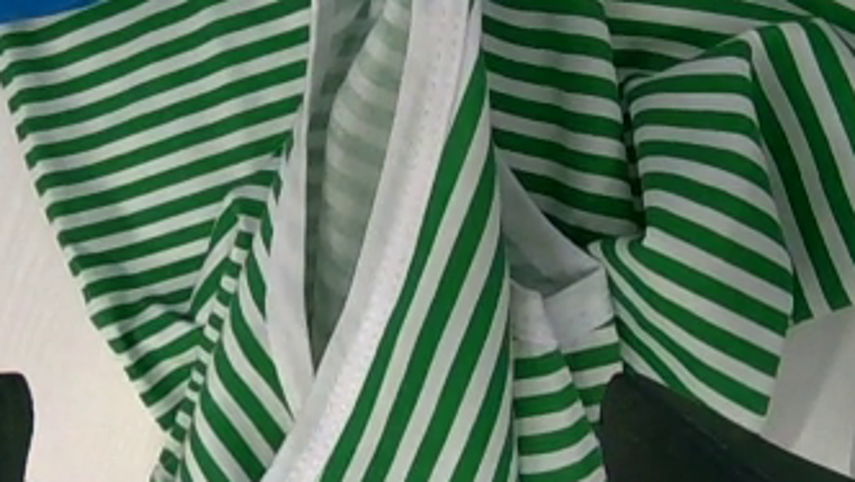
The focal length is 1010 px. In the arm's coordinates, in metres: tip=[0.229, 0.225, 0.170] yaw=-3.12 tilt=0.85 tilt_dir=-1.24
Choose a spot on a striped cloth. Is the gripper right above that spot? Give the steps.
Striped cloth: at (632, 52)
Where the gripper would land: (448, 321)
Offset right in the image ≈ 0.038 m
Offset up in the image ≈ 0.068 m
Image right, in the arm's axes = (cos(yaw), sin(yaw)) = (cos(-3.12), sin(-3.12)) = (-1.000, -0.022)
Image up, in the arm's axes = (-sin(yaw), cos(yaw)) = (0.022, -1.000)
Move = offset right * image right + offset up * image up = 0.038 * (-1.000, -0.022) + 0.068 * (0.022, -1.000) = (-0.037, -0.069) m
Target = tip + move = (0.229, 0.225) + (-0.037, -0.069) = (0.192, 0.156) m
Distance to move = sqrt((-0.037)^2 + (-0.069)^2) = 0.078 m
Lined up (within 0.02 m)? 0.078 >= 0.02, so no
